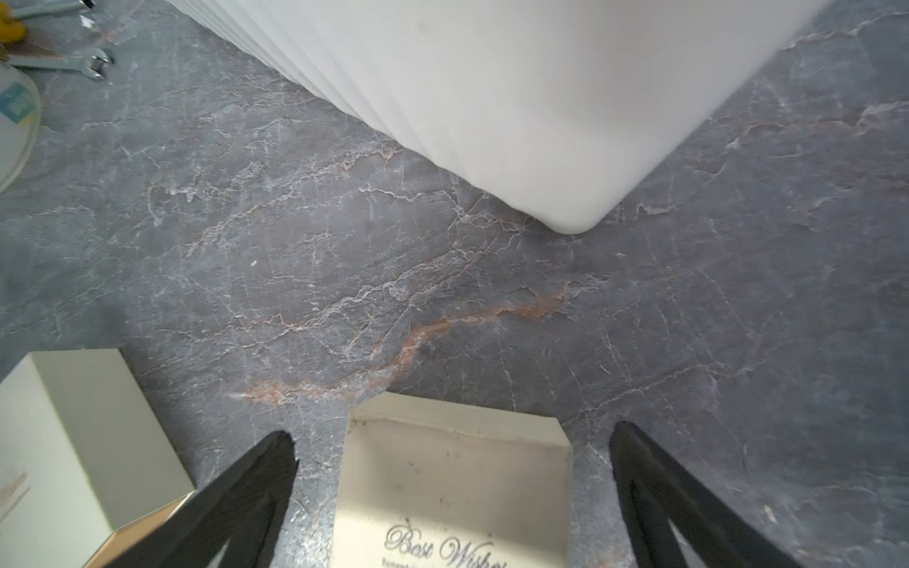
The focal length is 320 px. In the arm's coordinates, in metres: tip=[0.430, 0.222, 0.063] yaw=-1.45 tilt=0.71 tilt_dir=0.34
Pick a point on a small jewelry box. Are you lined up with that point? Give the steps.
Small jewelry box: pixel (453, 492)
Going straight down, the gripper lands at: (456, 444)
Error right in the picture ≈ -0.002 m
Error up in the picture ≈ -0.015 m
Picture right, in the arm's axes = (cos(yaw), sin(yaw)) = (cos(-1.45), sin(-1.45)) = (0.121, -0.993)
Picture up, in the arm's axes = (-sin(yaw), cos(yaw)) = (0.993, 0.121)
Move = error right × picture right + error up × picture up = -0.002 × (0.121, -0.993) + (-0.015) × (0.993, 0.121) = (-0.015, 0.000) m
Target = tip + move = (0.430, 0.222) + (-0.015, 0.000) = (0.415, 0.222) m
Length of the move = √((-0.015)² + 0.000²) = 0.015 m
Lined up (within 0.02 m)? 0.015 < 0.02, so yes
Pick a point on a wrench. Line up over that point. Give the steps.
Wrench: pixel (74, 62)
Going straight down, the gripper lands at: (456, 444)
Error right in the picture ≈ -0.286 m
Error up in the picture ≈ 0.217 m
Picture right, in the arm's axes = (cos(yaw), sin(yaw)) = (cos(-1.45), sin(-1.45)) = (0.121, -0.993)
Picture up, in the arm's axes = (-sin(yaw), cos(yaw)) = (0.993, 0.121)
Move = error right × picture right + error up × picture up = -0.286 × (0.121, -0.993) + 0.217 × (0.993, 0.121) = (0.181, 0.310) m
Target = tip + move = (0.430, 0.222) + (0.181, 0.310) = (0.611, 0.532) m
Length of the move = √(0.181² + 0.310²) = 0.359 m
Already lined up (within 0.02 m)? 0.359 ≥ 0.02, so no
